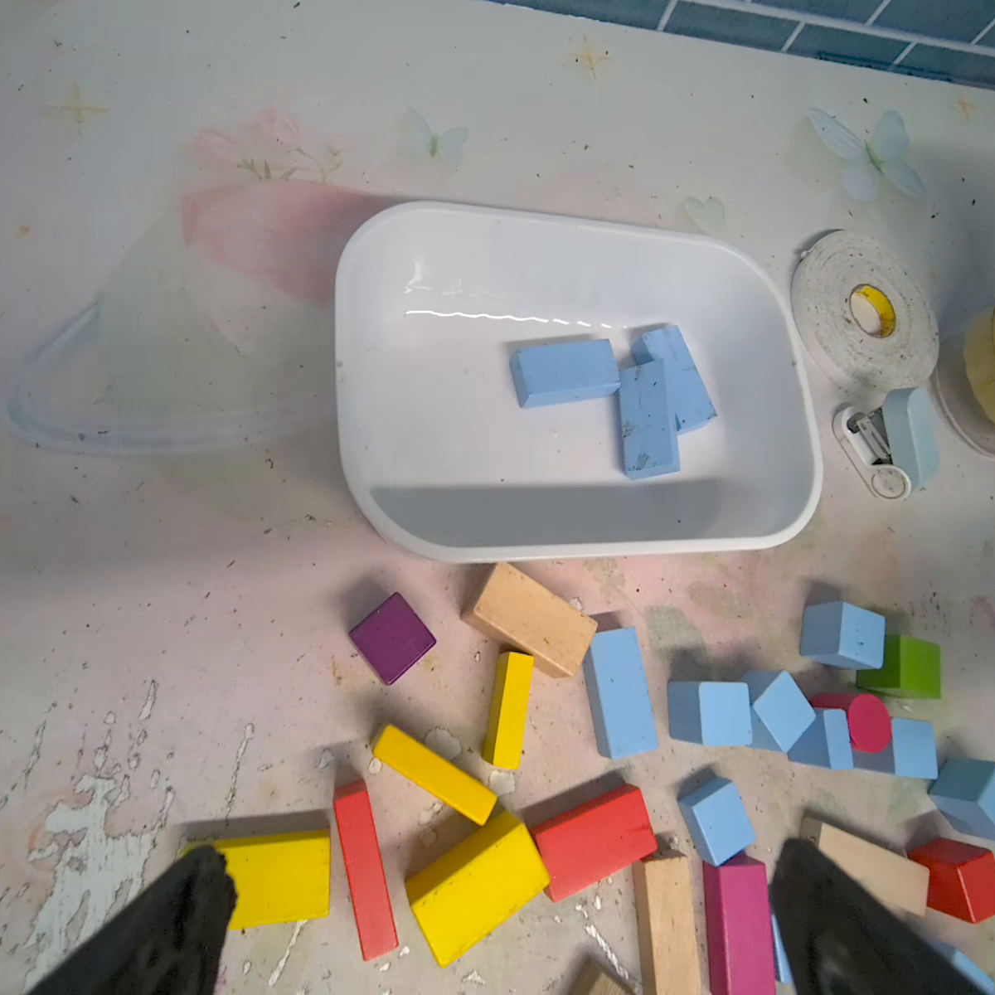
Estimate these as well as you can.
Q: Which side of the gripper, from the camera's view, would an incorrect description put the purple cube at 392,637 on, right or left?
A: right
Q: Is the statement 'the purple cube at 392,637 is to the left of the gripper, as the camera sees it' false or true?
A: true
